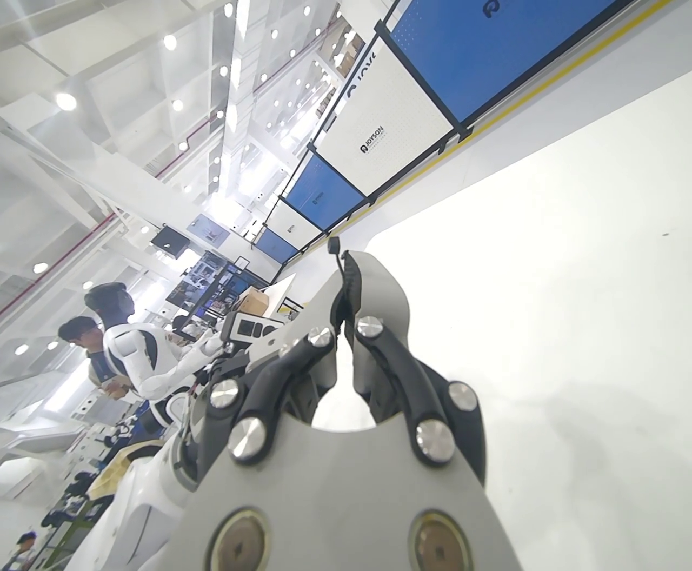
Which is at a greater distance from the camera, the spot at pixel (388, 212) or the spot at pixel (292, 383)?
Answer: the spot at pixel (388, 212)
Which is at a greater distance from the camera, the spot at pixel (143, 363) or the spot at pixel (182, 72)?
Answer: the spot at pixel (182, 72)
Which is at a greater distance from the camera, the spot at pixel (80, 423) or the spot at pixel (596, 72)?
Answer: the spot at pixel (80, 423)
Need depth of the spot at pixel (258, 66) from the camera. Use metres.
Answer: 4.5 metres
How far apart, point to point, are the spot at pixel (292, 383) and the spot at pixel (80, 423)? Use metres.
Answer: 5.4 metres
The spot at pixel (182, 72) is how far from the spot at pixel (258, 66)? Use metres.
Answer: 1.4 metres
